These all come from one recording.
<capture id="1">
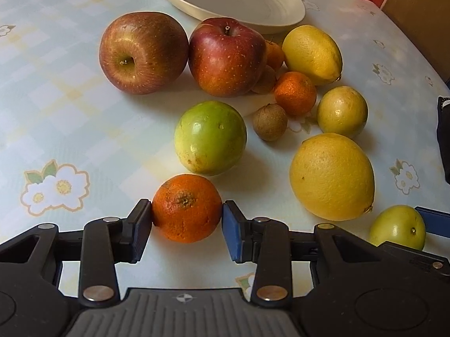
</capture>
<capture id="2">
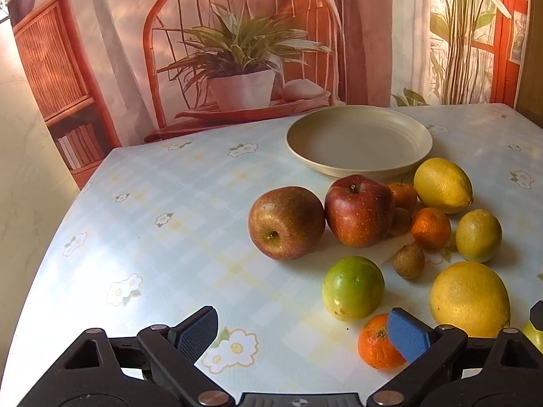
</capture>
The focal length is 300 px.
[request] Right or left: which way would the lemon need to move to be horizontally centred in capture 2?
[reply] left
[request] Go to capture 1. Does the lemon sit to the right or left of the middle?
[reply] right
